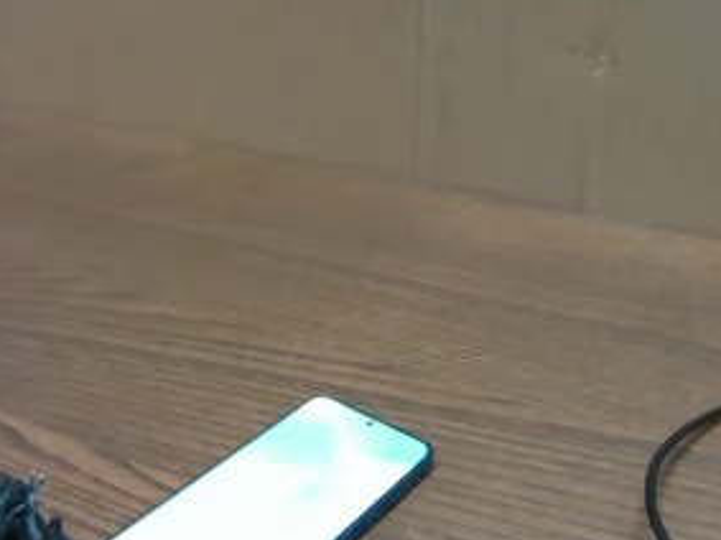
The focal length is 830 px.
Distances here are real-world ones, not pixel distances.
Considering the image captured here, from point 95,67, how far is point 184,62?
0.112m

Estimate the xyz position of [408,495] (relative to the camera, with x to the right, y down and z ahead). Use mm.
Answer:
(23, 99, 370)

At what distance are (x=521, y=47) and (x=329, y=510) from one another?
15.75 inches

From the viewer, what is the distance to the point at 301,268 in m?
0.568

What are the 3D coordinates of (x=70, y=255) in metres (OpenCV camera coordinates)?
(-0.194, -0.010, 0.592)

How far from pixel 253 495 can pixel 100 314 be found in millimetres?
201

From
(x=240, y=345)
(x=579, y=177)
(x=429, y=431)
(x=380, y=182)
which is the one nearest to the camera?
(x=429, y=431)

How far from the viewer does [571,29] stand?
1.941 feet

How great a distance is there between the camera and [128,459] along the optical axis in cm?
40.2

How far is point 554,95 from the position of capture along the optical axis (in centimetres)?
61.8

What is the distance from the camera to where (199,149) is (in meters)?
0.784

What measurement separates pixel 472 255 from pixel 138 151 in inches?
14.29

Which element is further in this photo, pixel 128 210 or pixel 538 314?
pixel 128 210

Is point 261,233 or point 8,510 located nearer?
point 8,510

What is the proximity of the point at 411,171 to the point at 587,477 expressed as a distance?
1.257 ft

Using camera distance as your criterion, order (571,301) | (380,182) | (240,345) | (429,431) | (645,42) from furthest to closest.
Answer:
1. (380,182)
2. (645,42)
3. (571,301)
4. (240,345)
5. (429,431)

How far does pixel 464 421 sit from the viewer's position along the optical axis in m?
0.414

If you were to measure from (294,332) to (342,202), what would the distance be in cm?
19.5

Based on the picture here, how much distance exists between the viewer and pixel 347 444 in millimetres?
390

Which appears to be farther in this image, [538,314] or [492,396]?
[538,314]

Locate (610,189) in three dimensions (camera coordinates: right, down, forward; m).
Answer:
(0.195, -0.062, 0.623)

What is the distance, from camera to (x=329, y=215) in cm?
64.6

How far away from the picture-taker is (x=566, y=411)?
418mm
